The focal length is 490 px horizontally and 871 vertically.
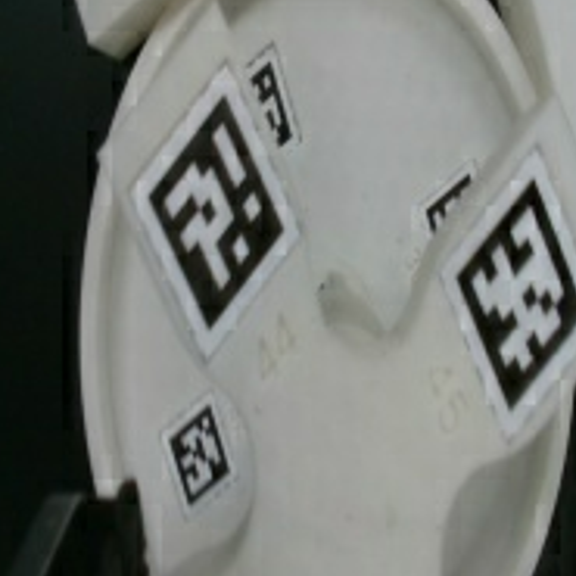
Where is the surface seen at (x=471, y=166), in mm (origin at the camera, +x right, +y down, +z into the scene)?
(77, -29, 201)

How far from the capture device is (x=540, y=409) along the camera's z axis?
98 mm

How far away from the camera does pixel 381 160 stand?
0.675 ft

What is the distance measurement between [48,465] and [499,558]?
0.661 ft

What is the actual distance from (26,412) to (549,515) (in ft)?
0.742

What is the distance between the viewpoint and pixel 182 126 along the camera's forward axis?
0.097 m

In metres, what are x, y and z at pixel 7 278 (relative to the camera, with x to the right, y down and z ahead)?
(-0.122, -0.002, 0.223)

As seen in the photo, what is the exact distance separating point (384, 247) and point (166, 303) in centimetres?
12.7

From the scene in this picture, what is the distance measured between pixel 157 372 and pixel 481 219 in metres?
0.152

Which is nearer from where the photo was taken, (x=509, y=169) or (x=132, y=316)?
(x=509, y=169)

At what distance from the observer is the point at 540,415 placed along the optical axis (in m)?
0.098

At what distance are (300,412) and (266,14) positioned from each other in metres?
0.133

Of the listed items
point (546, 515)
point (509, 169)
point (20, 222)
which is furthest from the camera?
point (20, 222)

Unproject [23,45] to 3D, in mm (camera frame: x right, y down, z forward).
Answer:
(-113, -58, 216)

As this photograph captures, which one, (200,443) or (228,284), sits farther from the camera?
(200,443)

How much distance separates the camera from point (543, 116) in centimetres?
9.5

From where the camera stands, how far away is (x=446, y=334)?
3.83 inches

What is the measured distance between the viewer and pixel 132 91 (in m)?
0.194

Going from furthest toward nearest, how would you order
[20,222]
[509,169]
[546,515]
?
1. [20,222]
2. [546,515]
3. [509,169]

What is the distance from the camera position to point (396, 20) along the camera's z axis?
0.654 feet

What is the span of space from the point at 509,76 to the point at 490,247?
0.357ft

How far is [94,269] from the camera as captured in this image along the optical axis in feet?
0.653

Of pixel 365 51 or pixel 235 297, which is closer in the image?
pixel 235 297
